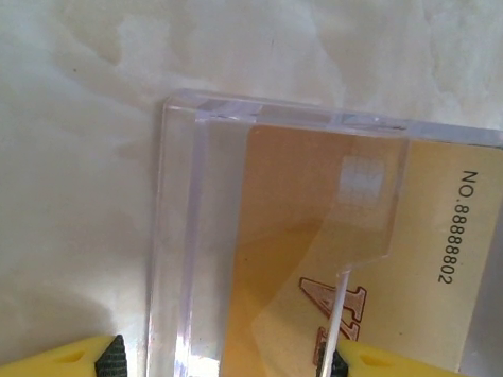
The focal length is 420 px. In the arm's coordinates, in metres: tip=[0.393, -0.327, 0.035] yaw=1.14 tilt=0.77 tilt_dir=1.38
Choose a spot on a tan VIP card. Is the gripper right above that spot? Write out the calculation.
Tan VIP card: at (321, 191)
Where the gripper would land: (172, 325)
Gap right in the picture: about 0.023 m
Gap up in the picture: about 0.036 m
Picture right, in the arm's axes = (cos(yaw), sin(yaw)) = (cos(1.14), sin(1.14)) = (0.418, 0.909)
Picture up, in the arm's axes = (-sin(yaw), cos(yaw)) = (-0.909, 0.418)
Move = gap right * picture right + gap up * picture up = 0.023 * (0.418, 0.909) + 0.036 * (-0.909, 0.418) = (-0.023, 0.036) m
New position = tip + move = (0.393, -0.327) + (-0.023, 0.036) = (0.370, -0.291) m
Distance to move = sqrt((-0.023)^2 + 0.036^2) = 0.043 m
Lined up (within 0.02 m)? 0.043 >= 0.02, so no
